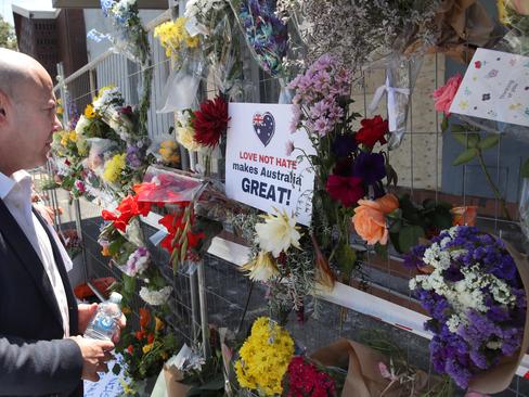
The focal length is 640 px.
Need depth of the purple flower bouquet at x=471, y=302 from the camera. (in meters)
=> The depth is 0.94 m.
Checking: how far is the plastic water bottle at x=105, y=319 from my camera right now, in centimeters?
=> Depth: 145 cm.
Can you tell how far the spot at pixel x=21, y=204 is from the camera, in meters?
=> That's 1.29 m.
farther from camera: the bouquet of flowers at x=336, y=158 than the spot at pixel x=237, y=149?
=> No
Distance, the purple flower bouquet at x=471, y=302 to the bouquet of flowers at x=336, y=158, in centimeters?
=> Around 36 cm, point to point.
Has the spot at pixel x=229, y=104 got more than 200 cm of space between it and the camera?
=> No
